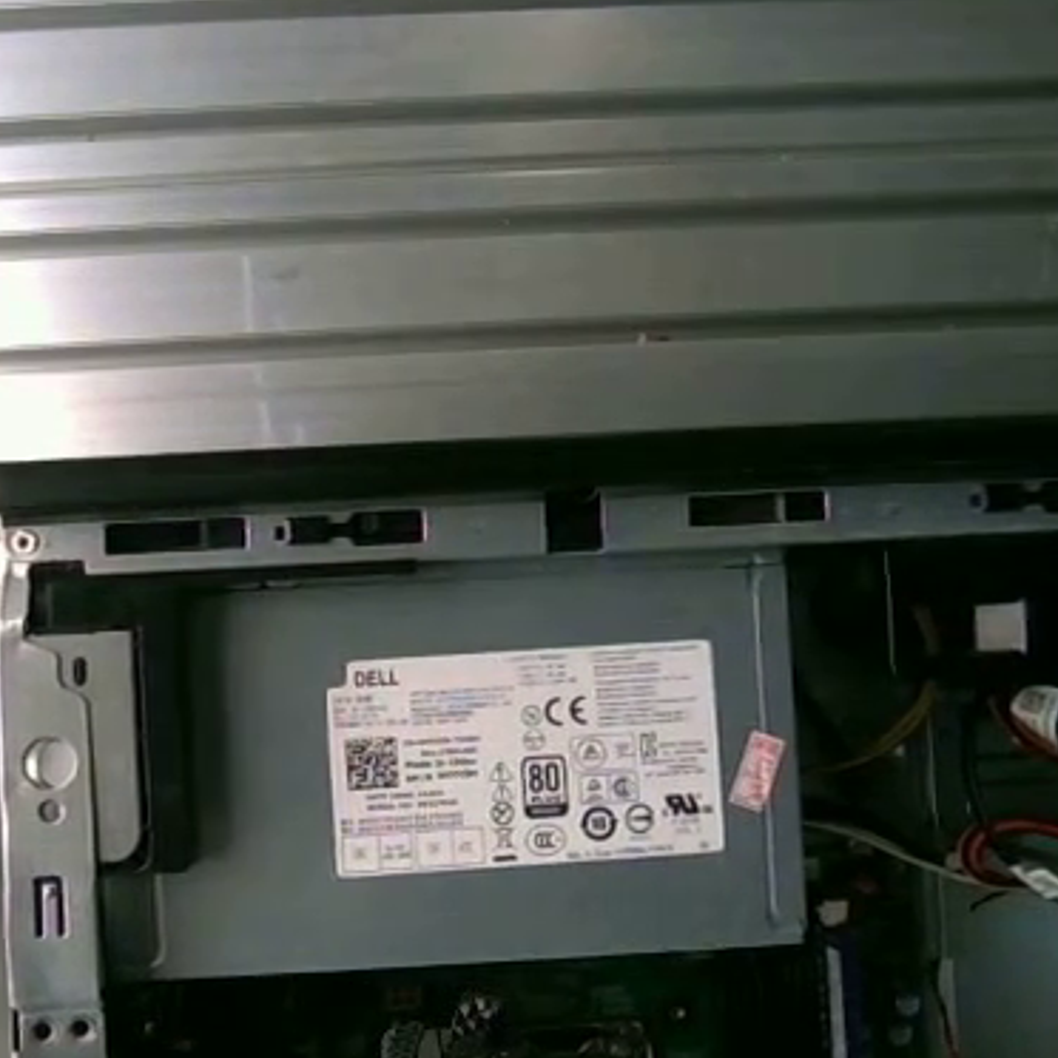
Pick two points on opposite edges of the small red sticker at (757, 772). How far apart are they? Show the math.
Actual size: about 1.6 cm
Opposite edges: (745, 809), (770, 734)
Size in the image = sqrt((770 - 745)^2 + (809 - 734)^2) = 79 px
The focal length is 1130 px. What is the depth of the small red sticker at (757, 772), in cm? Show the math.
Distance = focal length * actual size / size in the image = 1130 * 1.6 / 79 = 22.9 cm
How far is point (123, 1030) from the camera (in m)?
0.221
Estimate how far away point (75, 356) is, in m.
0.381
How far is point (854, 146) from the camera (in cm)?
38.6
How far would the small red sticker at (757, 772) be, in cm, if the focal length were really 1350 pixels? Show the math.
Distance = focal length * actual size / size in the image = 1350 * 1.6 / 79 = 27.3 cm
